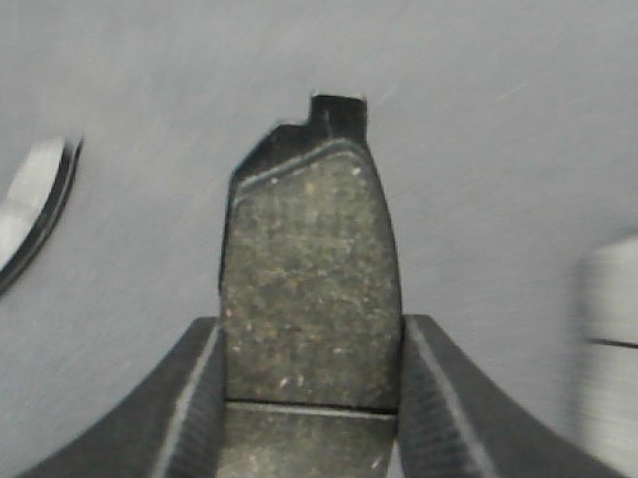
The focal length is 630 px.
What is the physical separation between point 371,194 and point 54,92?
37.3cm

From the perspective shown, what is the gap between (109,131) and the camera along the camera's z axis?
39.8cm

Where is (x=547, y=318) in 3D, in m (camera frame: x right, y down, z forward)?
(0.102, 0.036, 0.287)

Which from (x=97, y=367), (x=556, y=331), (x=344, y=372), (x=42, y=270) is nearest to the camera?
(x=344, y=372)

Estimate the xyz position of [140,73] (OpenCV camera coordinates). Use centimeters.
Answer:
(-11.8, -10.9, 40.9)

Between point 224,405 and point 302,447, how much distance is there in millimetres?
17

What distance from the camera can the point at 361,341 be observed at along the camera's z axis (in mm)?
118

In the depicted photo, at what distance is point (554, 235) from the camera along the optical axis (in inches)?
11.78

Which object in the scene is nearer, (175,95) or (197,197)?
(197,197)

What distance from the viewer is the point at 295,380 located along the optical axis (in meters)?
0.12

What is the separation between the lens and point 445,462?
0.09m

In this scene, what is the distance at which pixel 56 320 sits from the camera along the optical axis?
0.36 m

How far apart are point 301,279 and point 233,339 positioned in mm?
17

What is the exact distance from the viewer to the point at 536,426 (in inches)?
3.29

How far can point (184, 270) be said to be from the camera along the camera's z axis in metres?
0.35

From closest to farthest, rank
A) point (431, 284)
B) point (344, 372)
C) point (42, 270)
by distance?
point (344, 372), point (431, 284), point (42, 270)

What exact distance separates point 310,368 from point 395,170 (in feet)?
0.75

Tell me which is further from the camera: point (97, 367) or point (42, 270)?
point (42, 270)

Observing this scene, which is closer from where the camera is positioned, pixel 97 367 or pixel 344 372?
pixel 344 372

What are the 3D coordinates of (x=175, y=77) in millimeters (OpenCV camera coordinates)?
(-92, -104, 399)

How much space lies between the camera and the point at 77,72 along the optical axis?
425 millimetres

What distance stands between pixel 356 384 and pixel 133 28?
1.232ft

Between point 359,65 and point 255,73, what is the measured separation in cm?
6.6
